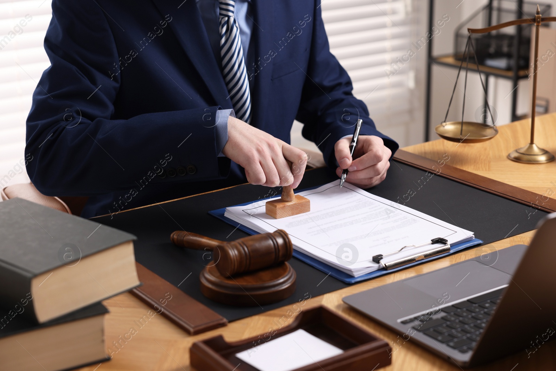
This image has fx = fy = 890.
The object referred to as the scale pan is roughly 10.7 cm long.
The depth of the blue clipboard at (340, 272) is 102.1 cm.
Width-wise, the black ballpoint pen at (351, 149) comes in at 0.9 cm.
